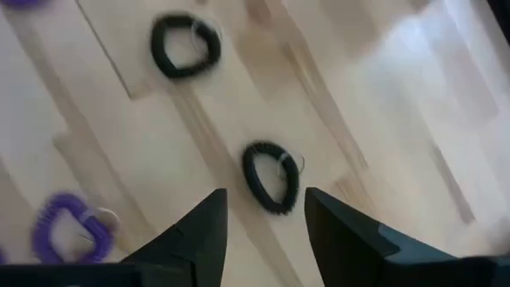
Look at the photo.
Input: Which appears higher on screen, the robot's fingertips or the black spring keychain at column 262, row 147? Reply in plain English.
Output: In the image, the black spring keychain at column 262, row 147 appears higher than the robot's fingertips.
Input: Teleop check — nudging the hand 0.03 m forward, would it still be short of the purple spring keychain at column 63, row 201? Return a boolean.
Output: true
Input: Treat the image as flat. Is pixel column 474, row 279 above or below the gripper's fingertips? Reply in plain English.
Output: Pixel column 474, row 279 appears below the gripper's fingertips in the image.
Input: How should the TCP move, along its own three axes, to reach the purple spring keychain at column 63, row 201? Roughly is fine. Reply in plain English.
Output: The fingertips will meet the purple spring keychain at column 63, row 201 after a gripper-frame move of 0.13 m left, 0.04 m down and 0.07 m forward.
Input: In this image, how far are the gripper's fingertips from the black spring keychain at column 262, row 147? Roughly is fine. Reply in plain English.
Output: The distance from the fingertips to the black spring keychain at column 262, row 147 is 0.11 m.
